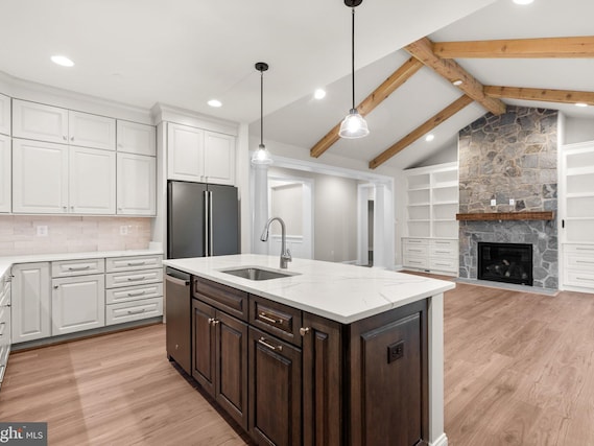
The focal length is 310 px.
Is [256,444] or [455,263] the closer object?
[256,444]

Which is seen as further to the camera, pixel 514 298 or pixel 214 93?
pixel 514 298

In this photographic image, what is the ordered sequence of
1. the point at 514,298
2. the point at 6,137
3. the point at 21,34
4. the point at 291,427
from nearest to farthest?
the point at 291,427 < the point at 21,34 < the point at 6,137 < the point at 514,298

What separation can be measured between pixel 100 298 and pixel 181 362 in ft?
5.04

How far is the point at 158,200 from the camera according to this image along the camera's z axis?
4.00 meters

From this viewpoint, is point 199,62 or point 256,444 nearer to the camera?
point 256,444

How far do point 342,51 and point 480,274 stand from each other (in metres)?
5.58

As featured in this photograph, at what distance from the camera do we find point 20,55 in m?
2.78

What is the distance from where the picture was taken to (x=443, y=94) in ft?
17.9

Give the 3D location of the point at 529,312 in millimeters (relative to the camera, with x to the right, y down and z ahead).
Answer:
(3150, 1213, 4124)

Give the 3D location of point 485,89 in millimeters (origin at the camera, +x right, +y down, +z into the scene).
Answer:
(3330, -2351, 5399)

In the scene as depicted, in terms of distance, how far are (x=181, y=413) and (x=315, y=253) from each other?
20.0 feet

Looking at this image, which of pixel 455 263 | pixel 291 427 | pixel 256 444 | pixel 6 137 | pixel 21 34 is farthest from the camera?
pixel 455 263

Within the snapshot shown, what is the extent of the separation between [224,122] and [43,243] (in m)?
2.54

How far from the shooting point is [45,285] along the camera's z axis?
313cm

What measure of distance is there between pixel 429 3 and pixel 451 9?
186 millimetres

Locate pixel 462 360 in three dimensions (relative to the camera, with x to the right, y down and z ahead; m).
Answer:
(1.48, 1.23, 2.74)

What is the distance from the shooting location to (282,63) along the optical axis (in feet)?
9.53

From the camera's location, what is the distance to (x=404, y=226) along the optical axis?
7.98 metres

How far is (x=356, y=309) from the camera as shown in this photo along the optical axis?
1.22 metres

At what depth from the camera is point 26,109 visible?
3.28 m

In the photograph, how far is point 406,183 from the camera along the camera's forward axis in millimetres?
7987

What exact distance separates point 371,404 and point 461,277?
6275mm
